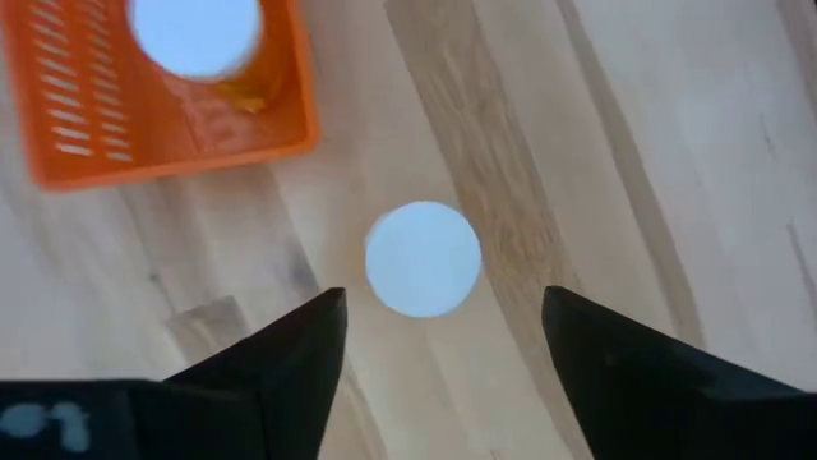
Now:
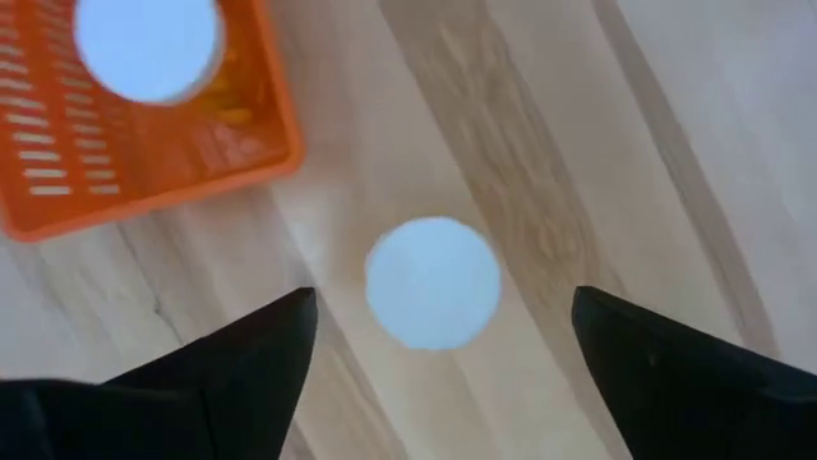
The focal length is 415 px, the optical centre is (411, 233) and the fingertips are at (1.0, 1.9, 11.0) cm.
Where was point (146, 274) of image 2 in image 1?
[145, 241]
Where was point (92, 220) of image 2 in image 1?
[107, 180]
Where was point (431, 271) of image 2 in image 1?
[423, 249]
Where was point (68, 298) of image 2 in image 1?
[64, 257]
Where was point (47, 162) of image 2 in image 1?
[74, 124]
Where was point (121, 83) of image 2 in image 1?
[166, 59]
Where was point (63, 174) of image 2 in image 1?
[85, 136]
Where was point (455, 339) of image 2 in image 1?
[438, 309]
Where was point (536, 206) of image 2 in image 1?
[512, 210]
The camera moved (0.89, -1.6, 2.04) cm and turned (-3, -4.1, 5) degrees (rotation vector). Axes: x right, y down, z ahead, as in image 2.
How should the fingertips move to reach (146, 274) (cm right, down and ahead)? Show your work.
In image 1: (145, 241)
Lens distortion: small
Corrected for the turn = (145, 241) rotated by (3, 4.1, -5) degrees = (186, 240)
Parallax in x = 186 - 146 = 40 px
Pixels from centre = 186 - 411 = -225 px
Depth = (focal length · move right - pixels from centre · move ahead) / parallax = (415 · 0.89 - (-225) · 2.04) / 40 = (369.35 - (-459)) / 40 = 828.35 / 40 = 20.7 cm
Right of the camera ≈ -13.4 cm
Down from the camera ≈ 2.0 cm
Offset = (right, down, depth) - fingertips = (-13.4, 2.0, 20.7) - (1.0, 1.9, 11.0) = (-14.4, 0.1, 9.7) cm
If I closed now, would that point be between the fingertips? no
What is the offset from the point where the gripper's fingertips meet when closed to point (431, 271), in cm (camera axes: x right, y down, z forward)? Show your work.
In image 1: (423, 249)
Lens distortion: small
Corrected for the turn = (423, 249) rotated by (3, 4.1, -5) degrees = (453, 225)
Parallax in y = 225 - 271 = -46 px
Pixels from centre = 225 - 233 = -8 px
Depth = (focal length · move down - pixels from centre · move ahead) / parallax = (415 · (-1.6) - (-8) · 2.04) / (-46) = (-664 - (-16.32)) / (-46) = -647.68 / (-46) = 14.1 cm
Right of the camera = (x - centre x) · depth / focal length = (431 - 411) · 14.1 / 415 = 0.7 cm
Down from the camera = (y - centre y) · depth / focal length = (271 - 233) · 14.1 / 415 = 1.3 cm
Offset = (right, down, depth) - fingertips = (0.7, 1.3, 14.1) - (1.0, 1.9, 11.0) = (-0.3, -0.6, 3.1) cm
If I closed now, would that point be between the fingertips? no
